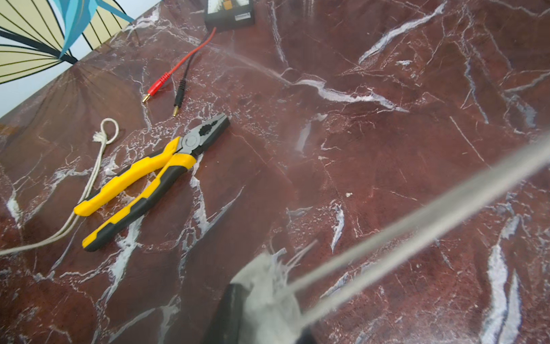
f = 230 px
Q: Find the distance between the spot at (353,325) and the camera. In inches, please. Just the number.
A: 7
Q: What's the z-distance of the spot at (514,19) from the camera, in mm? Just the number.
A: 259
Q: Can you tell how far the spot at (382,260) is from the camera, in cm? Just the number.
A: 19
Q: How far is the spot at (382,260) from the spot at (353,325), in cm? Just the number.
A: 5
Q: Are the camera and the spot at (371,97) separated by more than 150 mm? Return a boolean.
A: true
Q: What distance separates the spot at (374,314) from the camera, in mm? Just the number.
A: 174
